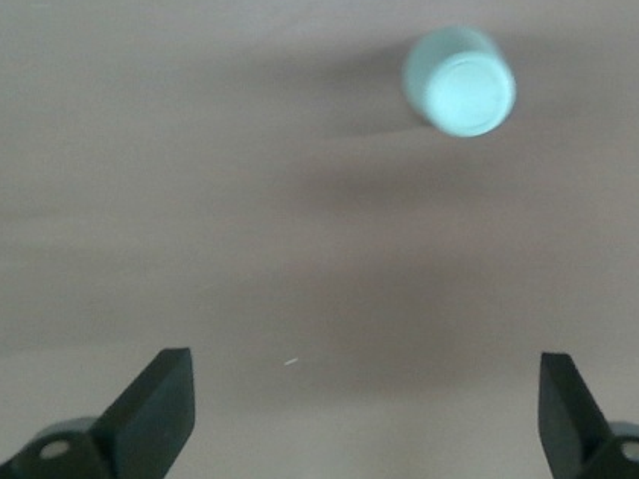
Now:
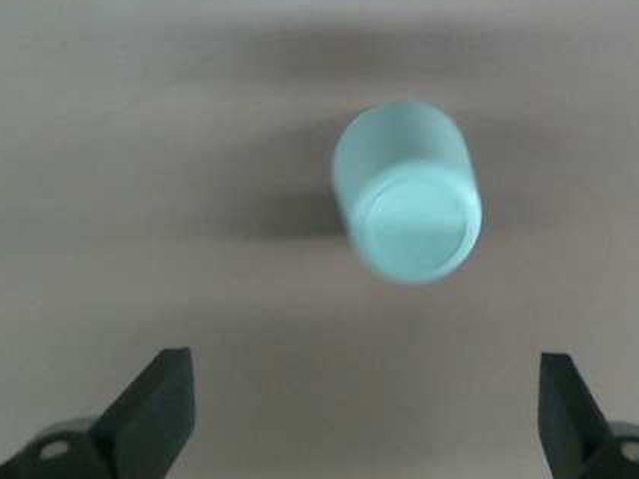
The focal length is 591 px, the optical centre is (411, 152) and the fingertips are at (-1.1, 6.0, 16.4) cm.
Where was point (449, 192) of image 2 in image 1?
[489, 70]
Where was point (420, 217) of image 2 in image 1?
[468, 86]
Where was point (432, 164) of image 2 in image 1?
[477, 54]
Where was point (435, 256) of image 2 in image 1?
[481, 114]
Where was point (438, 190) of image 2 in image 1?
[481, 69]
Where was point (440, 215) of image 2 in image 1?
[483, 85]
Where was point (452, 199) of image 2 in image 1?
[492, 75]
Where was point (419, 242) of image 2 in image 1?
[470, 105]
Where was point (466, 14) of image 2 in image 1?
out of view
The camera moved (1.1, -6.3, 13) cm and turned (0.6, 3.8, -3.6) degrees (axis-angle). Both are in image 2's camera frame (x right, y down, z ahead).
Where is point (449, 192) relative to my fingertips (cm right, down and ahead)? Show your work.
Same point in image 1: (489, 70)
Lens distortion: small
Without the rotation = (489, 70) rotated by (-0.6, -3.8, 3.6) degrees = (454, 81)
Disparity in y = 81 − 192 = -111 px
Pixels from centre = 81 − 152 = -71 px
Depth = (focal length × move down − pixels from centre × move ahead) ÷ disparity = (591 × (-6.3) − (-71) × 13) ÷ (-111) = (-3723.3 − (-923)) ÷ (-111) = -2800.3 ÷ (-111) = 25.2 cm
Right of the camera = (x − centre x) × depth ÷ focal length = (449 − 411) × 25.2 ÷ 591 = 1.6 cm
Down from the camera = (y − centre y) × depth ÷ focal length = (192 − 152) × 25.2 ÷ 591 = 1.7 cm
Offset = (right, down, depth) − fingertips = (1.6, 1.7, 25.2) − (-1.1, 6.0, 16.4) = (2.7, -4.3, 8.8) cm
If I closed now, would that point be between the fingertips? no
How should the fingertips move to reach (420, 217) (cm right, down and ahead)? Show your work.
Same point in image 1: (468, 86)
Lens distortion: small
Without the rotation = (468, 86) rotated by (-0.6, -3.8, 3.6) degrees = (432, 95)
Disparity in y = 95 − 217 = -122 px
Pixels from centre = 95 − 152 = -57 px
Depth = (focal length × move down − pixels from centre × move ahead) ÷ disparity = (591 × (-6.3) − (-57) × 13) ÷ (-122) = (-3723.3 − (-741)) ÷ (-122) = -2982.3 ÷ (-122) = 24.4 cm
Right of the camera = (x − centre x) × depth ÷ focal length = (420 − 411) × 24.4 ÷ 591 = 0.4 cm
Down from the camera = (y − centre y) × depth ÷ focal length = (217 − 152) × 24.4 ÷ 591 = 2.7 cm
Offset = (right, down, depth) − fingertips = (0.4, 2.7, 24.4) − (-1.1, 6.0, 16.4) = (1.5, -3.3, 8.0) cm
If I closed now, would that point be between the fingertips? no
